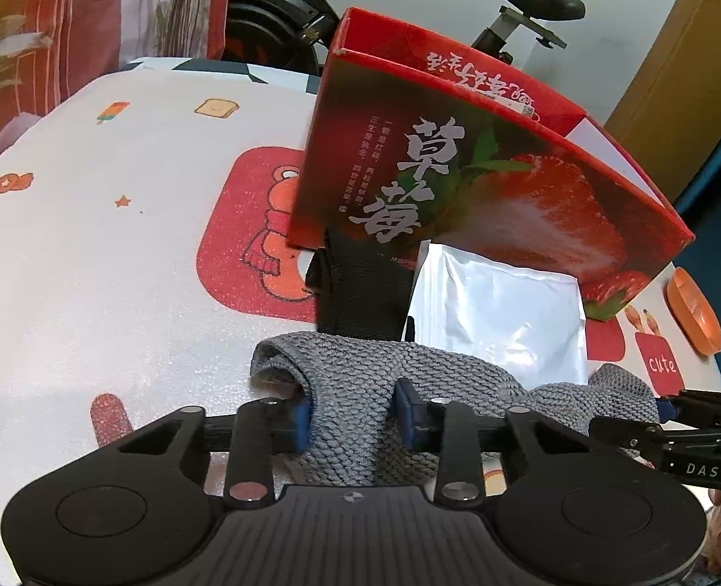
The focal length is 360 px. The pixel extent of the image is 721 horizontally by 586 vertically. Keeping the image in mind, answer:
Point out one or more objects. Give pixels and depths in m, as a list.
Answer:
- red strawberry box (457, 177): 0.181 m

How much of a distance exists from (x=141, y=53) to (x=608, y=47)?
1005mm

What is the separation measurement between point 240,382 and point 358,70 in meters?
0.155

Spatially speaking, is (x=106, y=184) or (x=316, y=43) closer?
(x=106, y=184)

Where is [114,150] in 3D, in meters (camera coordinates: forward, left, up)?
(0.235, 0.207, 0.122)

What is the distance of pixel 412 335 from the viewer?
0.181 meters

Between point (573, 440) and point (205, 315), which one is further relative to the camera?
point (205, 315)

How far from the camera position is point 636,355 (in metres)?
0.281

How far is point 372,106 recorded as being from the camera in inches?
5.99

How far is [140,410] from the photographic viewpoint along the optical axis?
13.8cm

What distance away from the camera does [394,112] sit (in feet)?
0.506

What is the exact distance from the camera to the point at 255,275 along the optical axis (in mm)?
206

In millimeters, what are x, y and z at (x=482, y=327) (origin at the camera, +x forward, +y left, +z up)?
(192, -67, -19)

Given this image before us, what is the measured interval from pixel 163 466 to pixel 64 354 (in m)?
0.135

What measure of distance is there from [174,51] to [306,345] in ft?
2.086

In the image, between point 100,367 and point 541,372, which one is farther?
point 541,372

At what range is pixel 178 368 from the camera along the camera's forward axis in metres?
0.158

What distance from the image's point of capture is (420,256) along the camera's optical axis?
19.7 cm
